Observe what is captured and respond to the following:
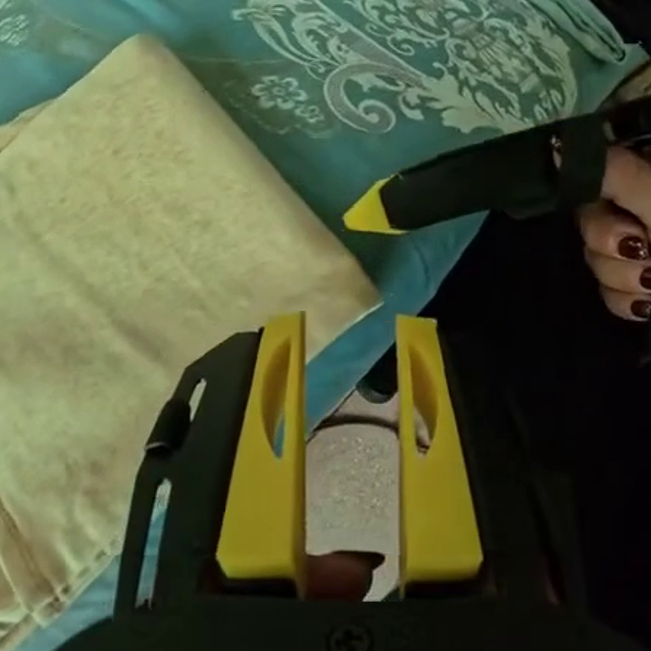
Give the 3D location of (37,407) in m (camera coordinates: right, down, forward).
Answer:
(-0.287, 0.078, 0.342)

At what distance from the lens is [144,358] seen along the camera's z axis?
37.7cm

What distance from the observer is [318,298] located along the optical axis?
1.337 ft

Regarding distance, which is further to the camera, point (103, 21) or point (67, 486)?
point (103, 21)

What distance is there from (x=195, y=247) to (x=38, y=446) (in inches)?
10.10

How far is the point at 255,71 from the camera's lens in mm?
502

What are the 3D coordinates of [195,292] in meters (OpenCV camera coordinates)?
(-0.132, -0.033, 0.400)

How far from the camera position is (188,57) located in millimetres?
488

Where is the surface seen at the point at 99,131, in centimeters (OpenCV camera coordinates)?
(-26.3, -22.3, 40.1)

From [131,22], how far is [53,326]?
47.7cm

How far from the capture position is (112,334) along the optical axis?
0.375m

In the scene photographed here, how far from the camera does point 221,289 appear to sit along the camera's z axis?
0.404 meters

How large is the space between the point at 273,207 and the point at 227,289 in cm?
9.9

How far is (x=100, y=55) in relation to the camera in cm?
46.4

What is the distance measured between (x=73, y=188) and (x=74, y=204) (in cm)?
2.1

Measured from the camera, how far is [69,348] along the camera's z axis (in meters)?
0.362

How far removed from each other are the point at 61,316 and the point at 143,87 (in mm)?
272

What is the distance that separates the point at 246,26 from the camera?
0.516 meters

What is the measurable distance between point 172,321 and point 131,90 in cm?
28.0
